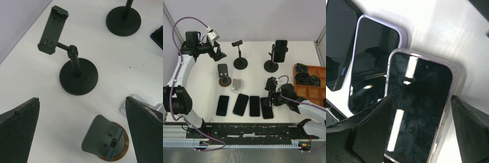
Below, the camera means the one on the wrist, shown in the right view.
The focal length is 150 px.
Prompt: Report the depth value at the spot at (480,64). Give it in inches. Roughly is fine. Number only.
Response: 5

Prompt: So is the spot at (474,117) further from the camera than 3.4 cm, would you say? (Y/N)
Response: Y

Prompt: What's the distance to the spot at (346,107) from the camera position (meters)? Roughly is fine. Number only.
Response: 0.27

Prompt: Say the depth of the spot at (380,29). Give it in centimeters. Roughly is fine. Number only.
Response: 18

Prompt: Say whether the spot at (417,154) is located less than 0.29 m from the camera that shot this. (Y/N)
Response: Y

